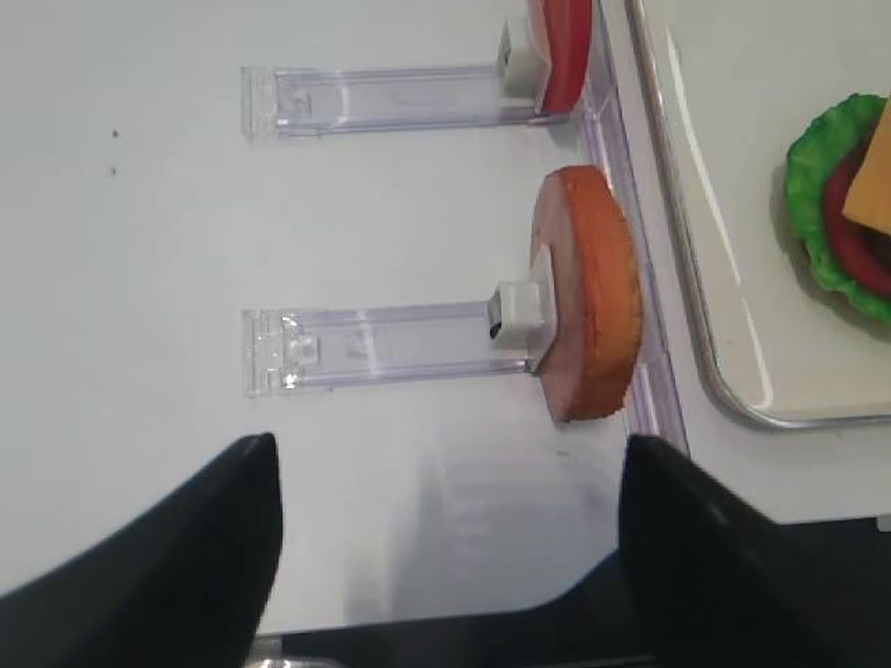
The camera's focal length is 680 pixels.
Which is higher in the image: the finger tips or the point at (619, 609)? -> the finger tips
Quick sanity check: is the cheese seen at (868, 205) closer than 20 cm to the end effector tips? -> no
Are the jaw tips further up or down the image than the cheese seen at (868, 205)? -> down
